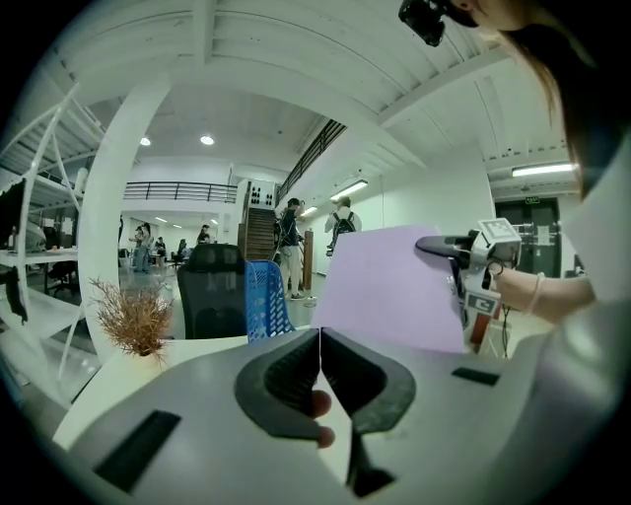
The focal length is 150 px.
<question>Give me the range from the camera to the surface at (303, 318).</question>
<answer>1.80 m</answer>
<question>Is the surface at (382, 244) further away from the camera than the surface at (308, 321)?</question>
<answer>no</answer>
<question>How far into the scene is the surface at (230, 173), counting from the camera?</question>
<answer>5.86 m</answer>
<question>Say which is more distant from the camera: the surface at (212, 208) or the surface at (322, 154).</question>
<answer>the surface at (212, 208)</answer>
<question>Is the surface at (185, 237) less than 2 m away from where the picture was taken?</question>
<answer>no</answer>
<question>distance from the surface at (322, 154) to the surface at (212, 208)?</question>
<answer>5.22 m</answer>
